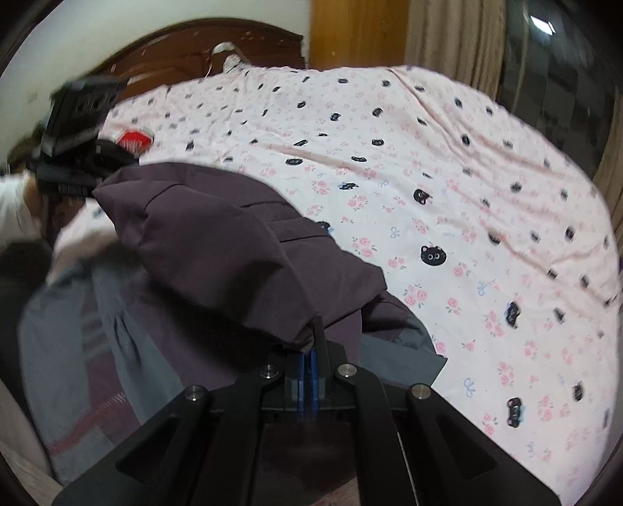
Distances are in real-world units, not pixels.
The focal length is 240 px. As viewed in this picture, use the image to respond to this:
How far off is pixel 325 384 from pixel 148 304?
6.99 inches

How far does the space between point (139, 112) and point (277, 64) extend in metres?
1.03

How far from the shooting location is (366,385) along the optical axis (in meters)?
0.07

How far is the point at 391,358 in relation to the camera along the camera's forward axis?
15.5cm

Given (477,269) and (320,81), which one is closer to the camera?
(477,269)

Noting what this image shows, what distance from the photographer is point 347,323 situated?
5.90 inches

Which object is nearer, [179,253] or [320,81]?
[179,253]

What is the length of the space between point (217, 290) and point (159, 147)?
2.002 feet

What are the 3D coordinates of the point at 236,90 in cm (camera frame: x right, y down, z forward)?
(-30.1, -75.7, 82.8)

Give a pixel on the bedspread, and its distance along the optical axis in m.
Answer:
(467, 217), 0.319 m

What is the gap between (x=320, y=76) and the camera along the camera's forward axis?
640mm

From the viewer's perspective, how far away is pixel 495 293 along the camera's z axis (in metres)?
0.22

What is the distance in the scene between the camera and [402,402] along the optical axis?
0.07 metres

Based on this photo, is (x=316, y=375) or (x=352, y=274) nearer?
(x=316, y=375)

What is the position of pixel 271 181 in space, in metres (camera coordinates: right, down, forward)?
(-0.054, -0.129, 0.367)

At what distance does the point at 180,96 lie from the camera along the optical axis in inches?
31.65

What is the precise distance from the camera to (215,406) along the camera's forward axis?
0.06 metres

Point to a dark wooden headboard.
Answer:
(194, 51)

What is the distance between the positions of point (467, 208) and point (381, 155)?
22.6 centimetres
